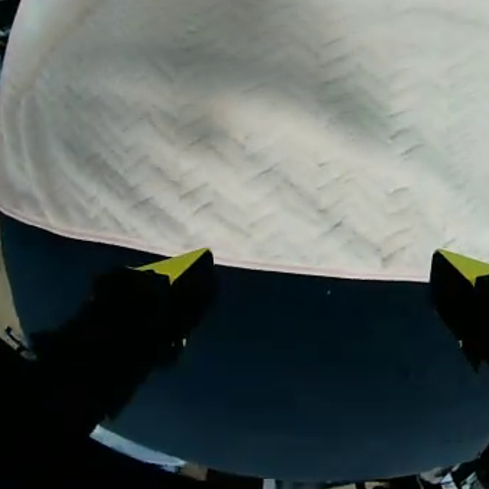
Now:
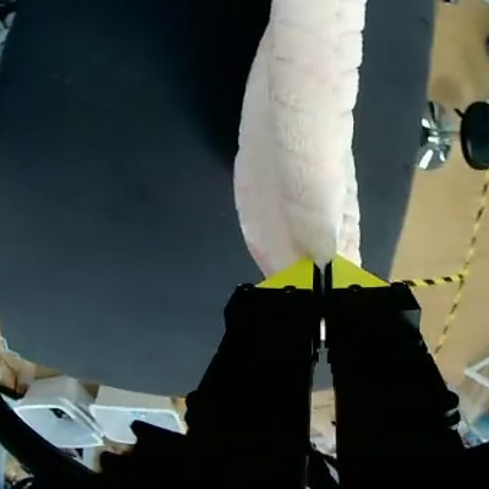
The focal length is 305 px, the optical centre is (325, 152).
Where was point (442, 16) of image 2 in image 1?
out of view
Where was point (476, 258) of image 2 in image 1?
out of view
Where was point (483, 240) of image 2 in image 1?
out of view
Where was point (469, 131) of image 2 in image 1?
out of view
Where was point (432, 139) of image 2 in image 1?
out of view
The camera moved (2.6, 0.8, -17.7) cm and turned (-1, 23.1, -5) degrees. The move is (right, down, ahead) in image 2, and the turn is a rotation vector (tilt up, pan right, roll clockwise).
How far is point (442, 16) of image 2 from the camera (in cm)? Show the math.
Match in image 1: out of view, so can't triangulate
Estimated depth ≈ 145.6 cm
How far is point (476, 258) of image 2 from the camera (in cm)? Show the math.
Match in image 1: out of view, so can't triangulate
Estimated depth ≈ 170.7 cm
